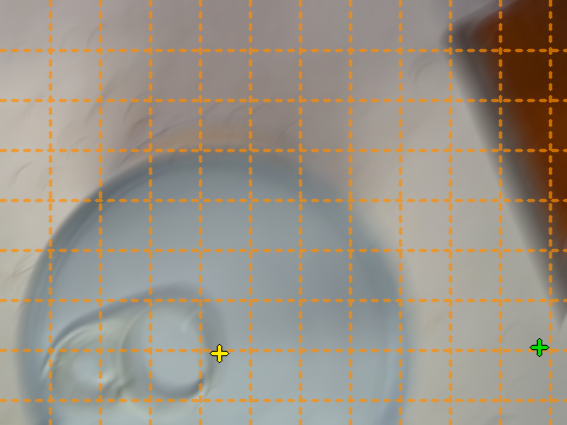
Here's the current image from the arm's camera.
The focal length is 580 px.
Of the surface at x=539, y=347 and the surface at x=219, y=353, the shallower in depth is the surface at x=219, y=353.
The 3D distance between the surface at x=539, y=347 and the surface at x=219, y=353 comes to 115 mm.
